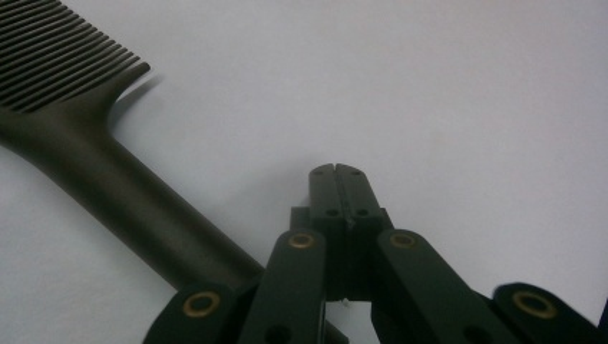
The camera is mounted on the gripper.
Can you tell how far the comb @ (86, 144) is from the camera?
Around 0.09 meters
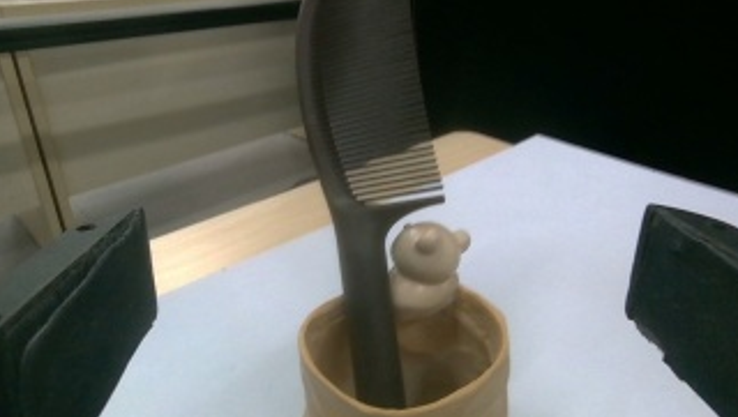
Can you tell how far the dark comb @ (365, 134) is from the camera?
Around 0.19 meters
